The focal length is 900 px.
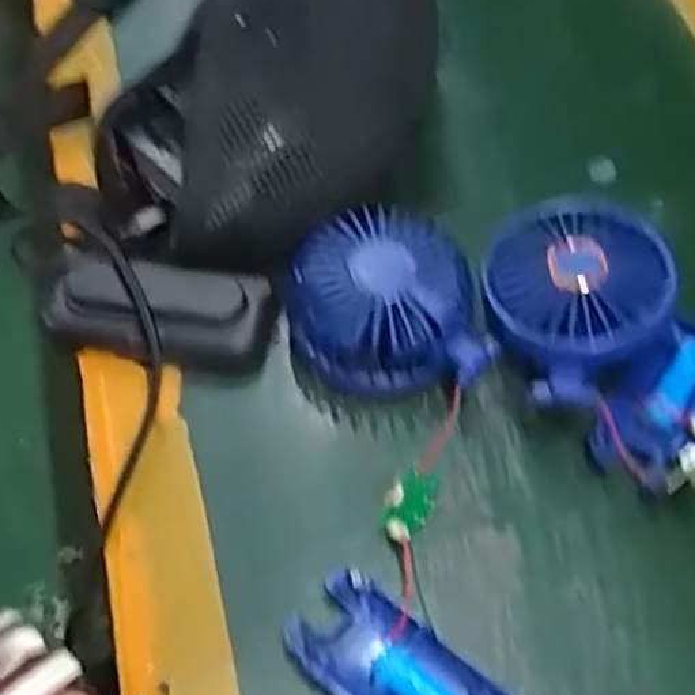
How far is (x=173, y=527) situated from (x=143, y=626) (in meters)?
0.049

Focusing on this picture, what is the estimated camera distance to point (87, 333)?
428 mm

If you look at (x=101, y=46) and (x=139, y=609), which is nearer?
(x=139, y=609)

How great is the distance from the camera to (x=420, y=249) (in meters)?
0.425

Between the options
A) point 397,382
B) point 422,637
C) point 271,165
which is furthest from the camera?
point 271,165

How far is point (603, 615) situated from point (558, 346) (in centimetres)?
11.8

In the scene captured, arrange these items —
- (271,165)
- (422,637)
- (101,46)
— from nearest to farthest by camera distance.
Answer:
1. (422,637)
2. (271,165)
3. (101,46)

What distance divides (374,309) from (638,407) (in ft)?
0.438

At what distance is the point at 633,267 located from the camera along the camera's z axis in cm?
40.6

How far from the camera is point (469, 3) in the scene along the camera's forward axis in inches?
23.49

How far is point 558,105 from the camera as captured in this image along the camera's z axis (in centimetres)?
56.5

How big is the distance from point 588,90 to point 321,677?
397 mm

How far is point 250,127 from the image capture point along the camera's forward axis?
1.496ft

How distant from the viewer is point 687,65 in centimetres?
55.3

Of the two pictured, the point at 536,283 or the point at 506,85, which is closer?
the point at 536,283

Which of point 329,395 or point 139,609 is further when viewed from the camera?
point 329,395

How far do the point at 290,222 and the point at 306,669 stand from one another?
21.4 centimetres

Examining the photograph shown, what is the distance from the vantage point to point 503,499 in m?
0.399

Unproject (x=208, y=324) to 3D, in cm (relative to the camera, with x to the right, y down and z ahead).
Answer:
(-6.5, -1.1, 42.5)

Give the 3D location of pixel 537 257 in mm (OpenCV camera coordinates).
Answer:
(91, -43, 428)

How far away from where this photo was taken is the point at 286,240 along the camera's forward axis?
0.446 meters

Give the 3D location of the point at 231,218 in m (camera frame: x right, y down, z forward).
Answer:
(-0.056, -0.063, 0.446)

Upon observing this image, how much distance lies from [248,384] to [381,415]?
0.067 meters
